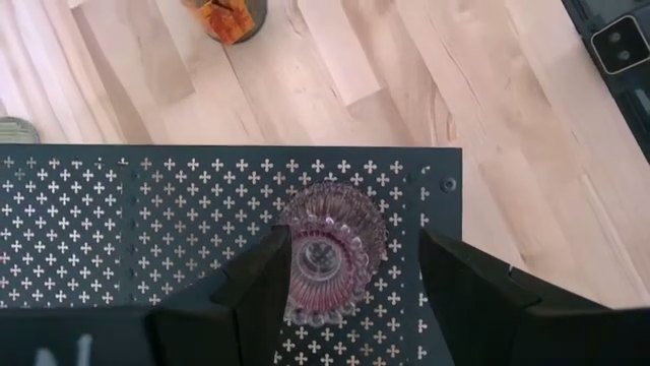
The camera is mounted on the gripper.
Question: Tool tip moves 20 centimetres along its heading. Still short of the black perforated tray located at 123,224 afterwards?
a. No
b. Yes
Answer: a

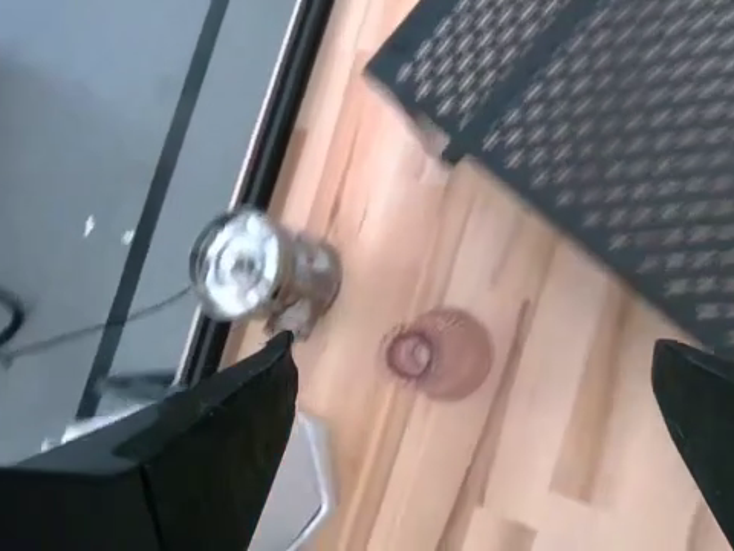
Question: Tool tip moves 23 centimetres along its heading. Still short of the pink holder located at 436,355 afterwards?
a. No
b. Yes
Answer: a

